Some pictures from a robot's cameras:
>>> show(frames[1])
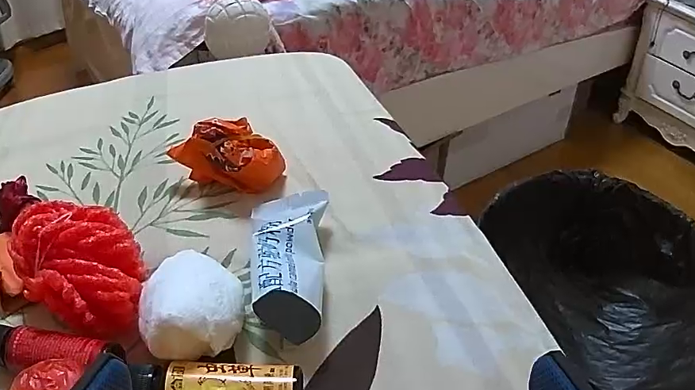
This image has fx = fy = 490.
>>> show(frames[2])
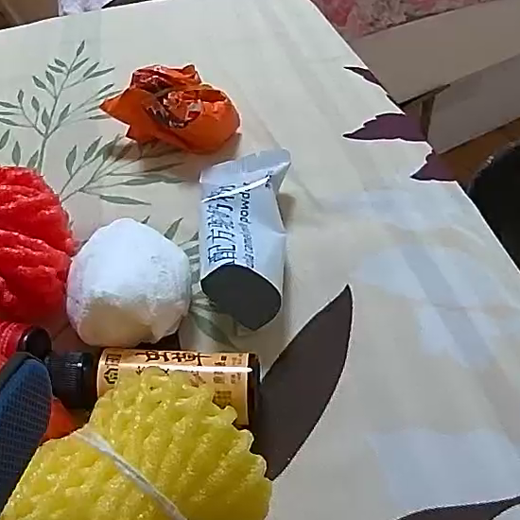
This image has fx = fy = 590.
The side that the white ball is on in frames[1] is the left.
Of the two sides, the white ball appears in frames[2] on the left.
